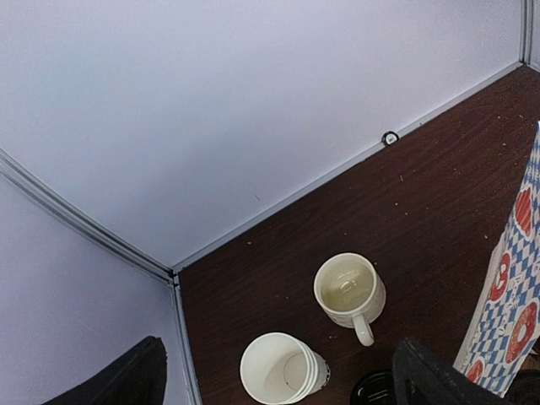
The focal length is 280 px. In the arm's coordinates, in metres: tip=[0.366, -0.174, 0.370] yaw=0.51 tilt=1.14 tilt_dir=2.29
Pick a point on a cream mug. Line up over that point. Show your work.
Cream mug: at (348, 288)
Going straight down, the gripper lands at: (376, 383)
Error right in the image ≈ -0.032 m
Error up in the image ≈ 0.161 m
Image right, in the arm's axes = (cos(yaw), sin(yaw)) = (cos(0.51), sin(0.51)) = (0.873, 0.488)
Image up, in the arm's axes = (-sin(yaw), cos(yaw)) = (-0.488, 0.873)
Move = error right × image right + error up × image up = -0.032 × (0.873, 0.488) + 0.161 × (-0.488, 0.873) = (-0.107, 0.125) m
Goal = tip + move = (0.366, -0.174) + (-0.107, 0.125) = (0.259, -0.049) m
Distance to move = √((-0.107)² + 0.125²) = 0.165 m
Lined up before the move (within 0.02 m)? 0.165 ≥ 0.02, so no
